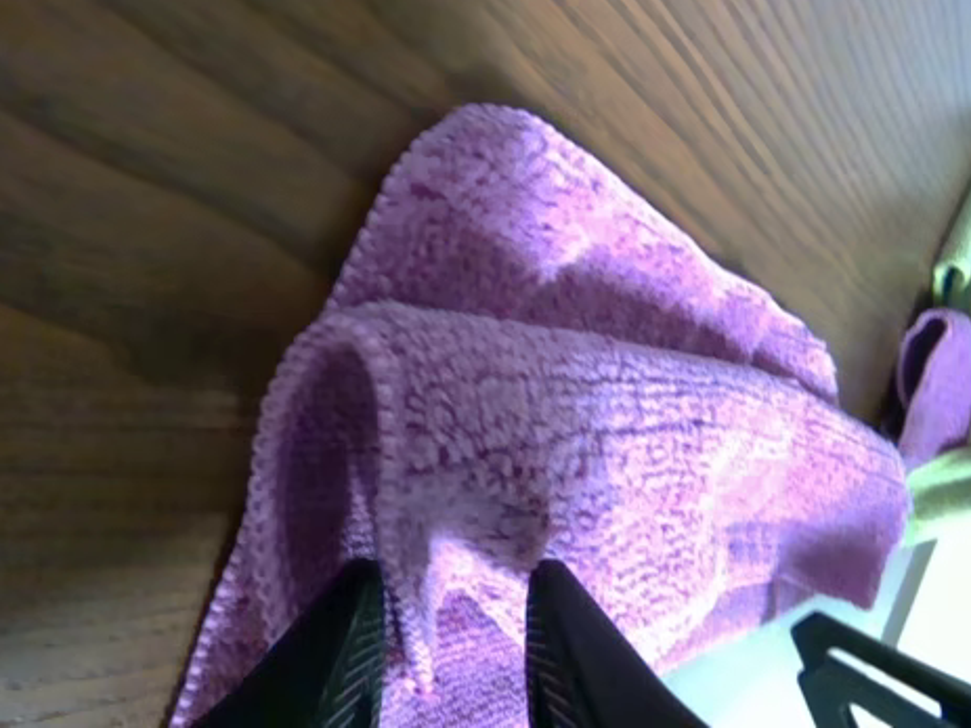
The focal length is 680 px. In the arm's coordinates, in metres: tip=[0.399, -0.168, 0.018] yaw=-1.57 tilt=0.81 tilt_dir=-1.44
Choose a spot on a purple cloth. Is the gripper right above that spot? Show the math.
Purple cloth: pixel (936, 364)
Where the gripper would land: (318, 509)
Offset right in the image ≈ 0.404 m
Offset up in the image ≈ -0.075 m, ignoring height (the point only appears above the landing spot because of the viewpoint)
Image right, in the arm's axes = (cos(yaw), sin(yaw)) = (cos(-1.57), sin(-1.57)) = (0.001, -1.000)
Image up, in the arm's axes = (-sin(yaw), cos(yaw)) = (1.000, 0.001)
Move = offset right × image right + offset up × image up = 0.404 × (0.001, -1.000) + (-0.075) × (1.000, 0.001) = (-0.075, -0.404) m
New position = tip + move = (0.399, -0.168) + (-0.075, -0.404) = (0.324, -0.572) m
Length of the move = √((-0.075)² + (-0.404)²) = 0.411 m
Lined up (within 0.02 m)? 0.411 ≥ 0.02, so no
